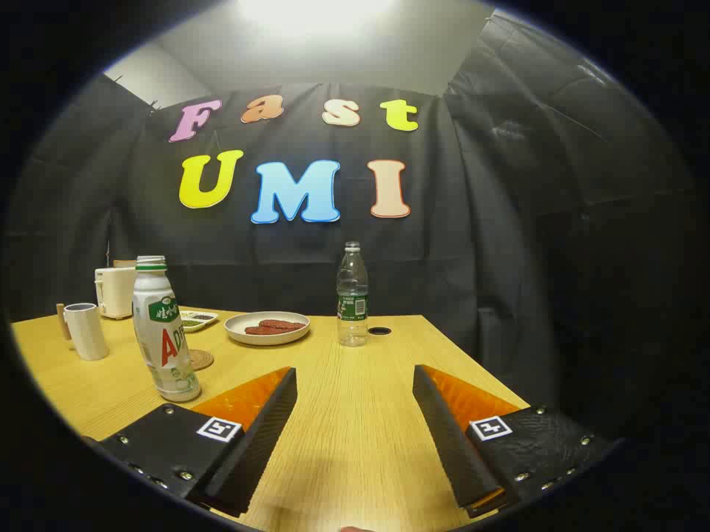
Please tell me the depth of the small dish located at (199, 321) as seen from the camera.
a. 0.510 metres
b. 1.001 metres
c. 3.852 metres
d. 1.963 metres
Answer: a. 0.510 metres
Please tell me the depth of the wooden table located at (353, 414) as seen from the camera.
a. 0.144 metres
b. 0.094 metres
c. 0.219 metres
Answer: c. 0.219 metres
Please tell me the depth of the white plate located at (266, 329) as seen from the camera.
a. 0.240 metres
b. 0.117 metres
c. 0.057 metres
d. 0.494 metres
Answer: d. 0.494 metres
Please tell me the depth of the spot at pixel (402, 378) as seen from the camera.
a. 0.151 metres
b. 0.620 metres
c. 0.306 metres
Answer: c. 0.306 metres
Please tell me the depth of the round woven coaster located at (201, 360) as seen from the camera.
a. 0.563 metres
b. 0.326 metres
Answer: b. 0.326 metres
Please tell me the depth of the white juice bottle located at (164, 332) as seen from the camera.
a. 0.402 metres
b. 0.191 metres
c. 0.844 metres
d. 1.773 metres
Answer: b. 0.191 metres
Report the depth value at the spot at pixel (469, 107).
a. 0.776 metres
b. 3.113 metres
c. 1.554 metres
d. 6.236 metres
Answer: a. 0.776 metres
